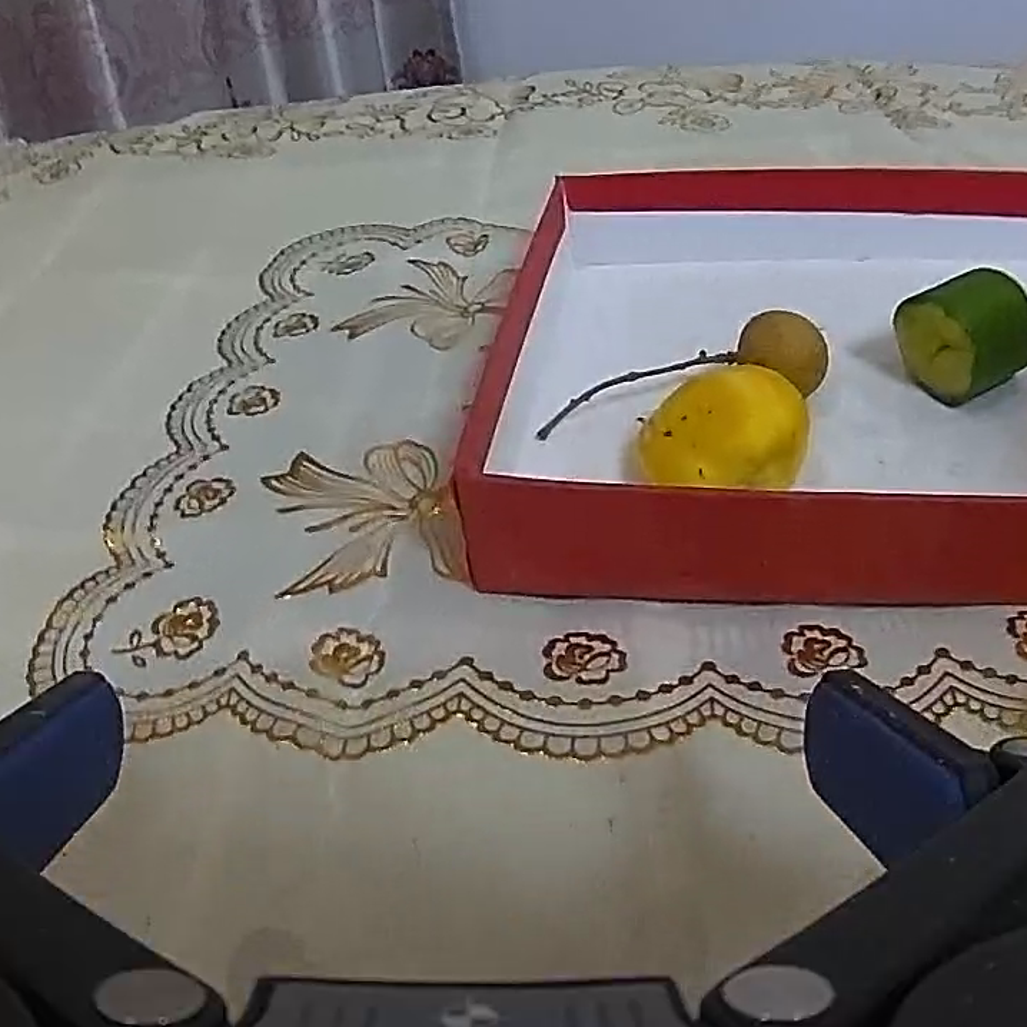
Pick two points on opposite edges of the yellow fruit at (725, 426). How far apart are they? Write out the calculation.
Real size ≈ 4.2 cm
Edge pixels: (642, 426), (807, 426)
Size in pixels = 807 - 642 = 165 px
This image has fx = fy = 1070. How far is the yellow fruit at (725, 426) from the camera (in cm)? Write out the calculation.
Depth = focal length × real size / size in pixels = 1070 × 4.2 / 165 = 27.2 cm
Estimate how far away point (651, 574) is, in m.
0.234
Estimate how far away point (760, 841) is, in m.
0.182
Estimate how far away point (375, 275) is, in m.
0.410
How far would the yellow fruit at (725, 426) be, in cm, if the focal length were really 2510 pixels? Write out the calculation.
Depth = focal length × real size / size in pixels = 2510 × 4.2 / 165 = 63.9 cm
